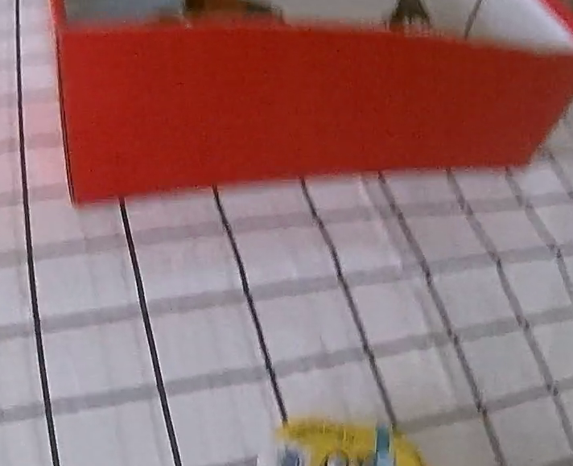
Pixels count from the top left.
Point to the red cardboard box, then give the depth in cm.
[308, 112], 26 centimeters

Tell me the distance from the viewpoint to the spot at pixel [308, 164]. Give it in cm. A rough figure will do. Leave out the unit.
30

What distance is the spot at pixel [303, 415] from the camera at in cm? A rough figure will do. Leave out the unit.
23

